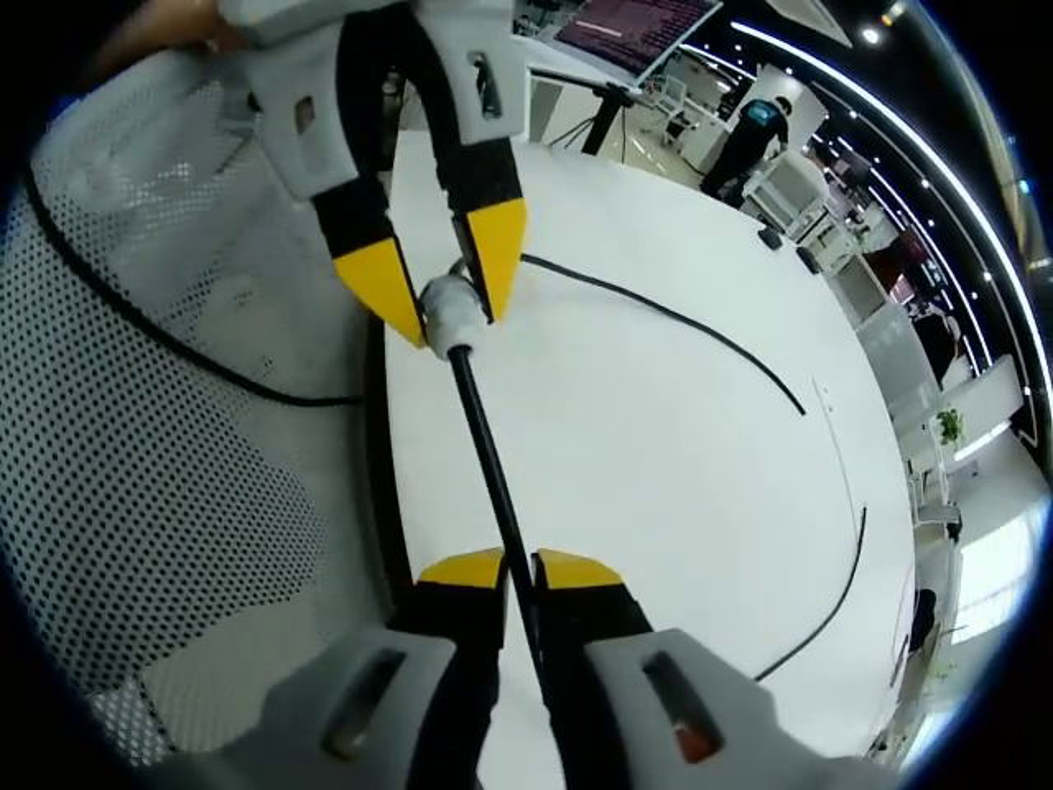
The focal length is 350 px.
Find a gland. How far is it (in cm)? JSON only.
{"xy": [448, 311], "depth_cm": 10.9}
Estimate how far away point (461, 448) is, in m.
0.208
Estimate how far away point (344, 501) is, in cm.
17.7
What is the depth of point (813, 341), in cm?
47.1
